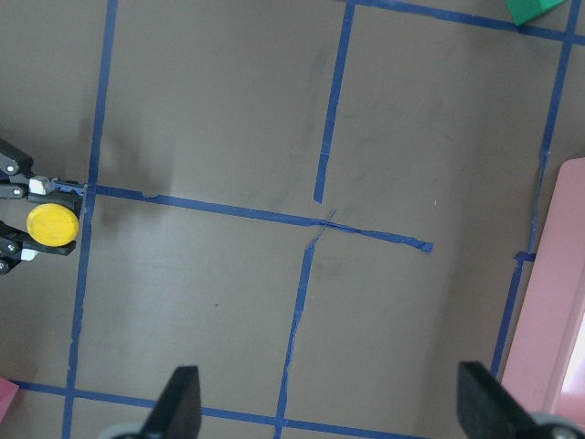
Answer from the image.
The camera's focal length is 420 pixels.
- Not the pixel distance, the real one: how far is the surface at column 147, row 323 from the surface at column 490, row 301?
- About 38.3cm
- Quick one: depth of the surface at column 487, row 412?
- About 12.2cm
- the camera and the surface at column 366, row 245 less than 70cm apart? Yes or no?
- Yes
